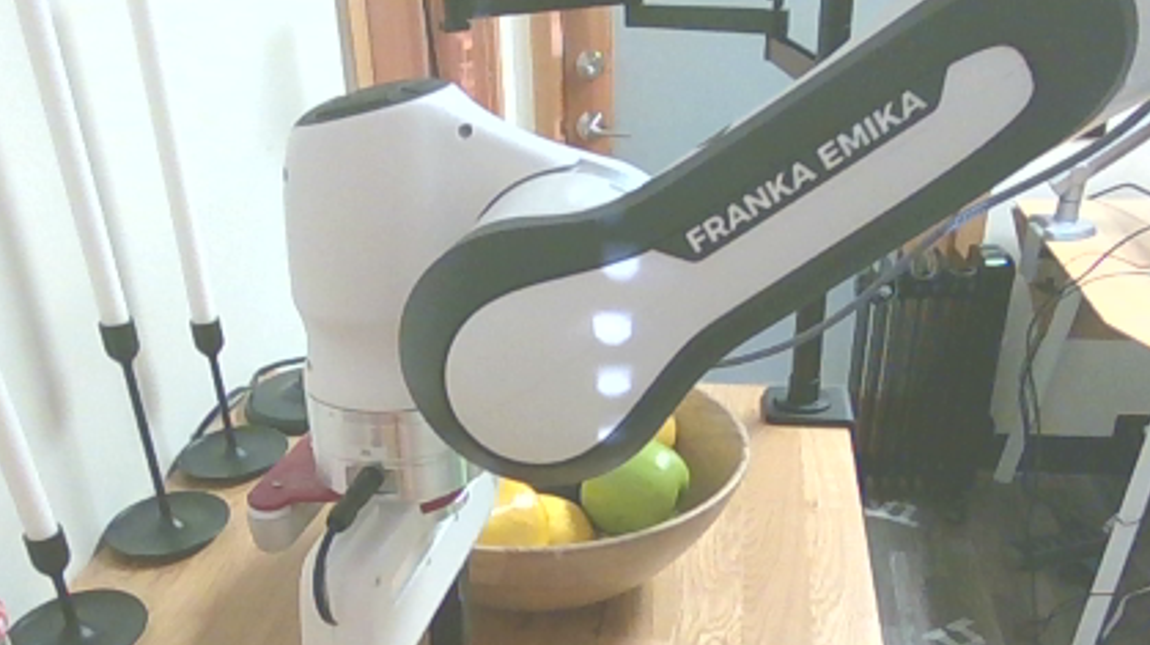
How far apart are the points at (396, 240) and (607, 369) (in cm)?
12.9
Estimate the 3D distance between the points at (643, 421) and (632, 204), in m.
0.073
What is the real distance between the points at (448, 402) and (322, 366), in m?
0.125
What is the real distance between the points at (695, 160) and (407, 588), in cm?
24.5
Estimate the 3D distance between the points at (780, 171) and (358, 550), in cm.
23.5
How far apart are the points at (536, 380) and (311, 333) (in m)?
0.157
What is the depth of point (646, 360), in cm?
36.4
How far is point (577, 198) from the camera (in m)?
0.407
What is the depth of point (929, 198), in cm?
34.1
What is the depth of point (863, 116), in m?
0.332
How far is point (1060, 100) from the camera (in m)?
0.329
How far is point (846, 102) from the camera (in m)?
0.332
